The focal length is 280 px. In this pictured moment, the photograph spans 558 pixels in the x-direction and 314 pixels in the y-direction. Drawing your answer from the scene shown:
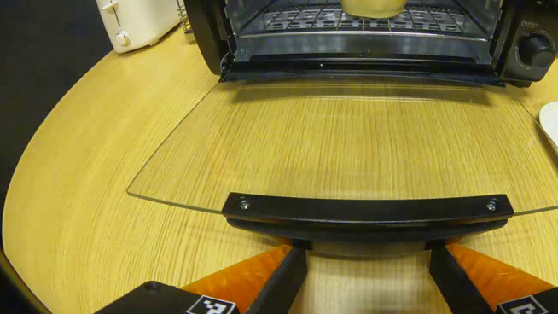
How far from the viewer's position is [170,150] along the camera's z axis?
239 millimetres

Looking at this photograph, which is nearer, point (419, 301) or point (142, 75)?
point (419, 301)

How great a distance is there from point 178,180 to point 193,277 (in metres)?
0.09

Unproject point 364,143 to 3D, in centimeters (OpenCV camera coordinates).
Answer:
(6.2, -1.1, 19.1)

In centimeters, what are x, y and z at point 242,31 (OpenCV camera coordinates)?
(-4.7, -14.3, 25.6)

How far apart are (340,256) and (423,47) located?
0.684 ft

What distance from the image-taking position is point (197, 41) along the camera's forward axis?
23.6cm

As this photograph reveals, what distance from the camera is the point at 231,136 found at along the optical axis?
0.755 ft

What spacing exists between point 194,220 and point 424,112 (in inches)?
7.96

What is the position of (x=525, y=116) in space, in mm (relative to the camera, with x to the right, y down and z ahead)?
(209, -37, 162)

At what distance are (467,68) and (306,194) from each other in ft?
0.61

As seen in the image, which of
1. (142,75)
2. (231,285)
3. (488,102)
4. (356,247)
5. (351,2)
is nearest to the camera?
(231,285)

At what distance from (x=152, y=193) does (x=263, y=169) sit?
0.10 metres

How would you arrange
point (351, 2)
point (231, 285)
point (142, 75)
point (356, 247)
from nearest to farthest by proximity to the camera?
point (231, 285), point (356, 247), point (351, 2), point (142, 75)

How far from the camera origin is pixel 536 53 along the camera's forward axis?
0.13m

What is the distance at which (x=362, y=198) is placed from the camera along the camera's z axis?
6.45 inches

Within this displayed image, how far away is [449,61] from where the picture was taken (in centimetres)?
18.9

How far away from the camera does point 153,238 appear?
0.18m

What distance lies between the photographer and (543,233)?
104 mm

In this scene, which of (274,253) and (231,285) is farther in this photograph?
(274,253)

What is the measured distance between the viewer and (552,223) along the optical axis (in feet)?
0.34

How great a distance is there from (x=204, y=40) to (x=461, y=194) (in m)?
0.26

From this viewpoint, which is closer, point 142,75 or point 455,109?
point 455,109
